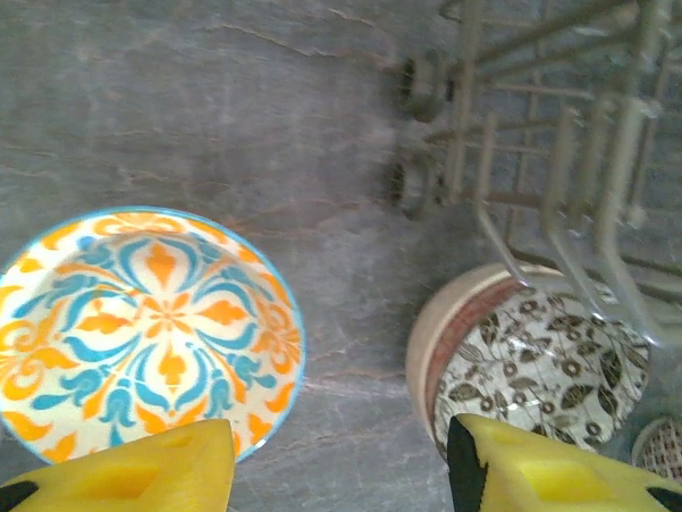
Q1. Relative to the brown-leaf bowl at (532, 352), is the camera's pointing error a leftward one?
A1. Yes.

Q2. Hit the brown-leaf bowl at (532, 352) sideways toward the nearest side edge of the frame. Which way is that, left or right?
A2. Right.

